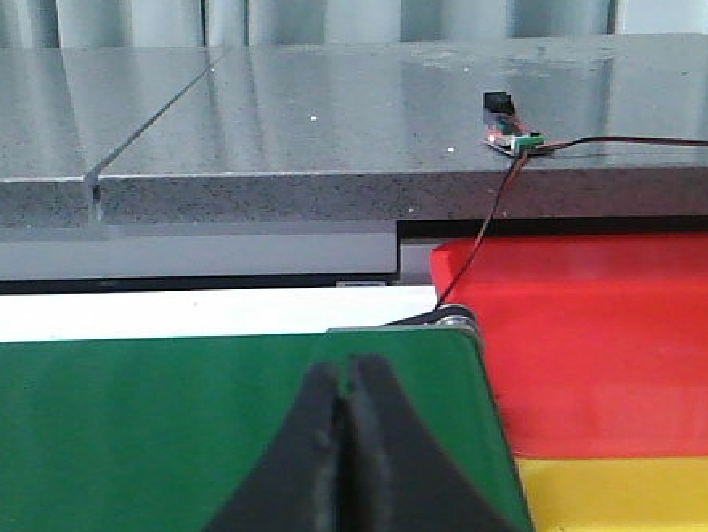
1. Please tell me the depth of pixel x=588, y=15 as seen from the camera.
about 118.6 centimeters
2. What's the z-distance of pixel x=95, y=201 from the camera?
about 57.9 centimeters
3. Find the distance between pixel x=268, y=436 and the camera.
about 33.0 centimeters
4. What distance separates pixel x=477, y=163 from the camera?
about 57.3 centimeters
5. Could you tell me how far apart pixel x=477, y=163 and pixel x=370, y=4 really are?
about 68.5 centimeters
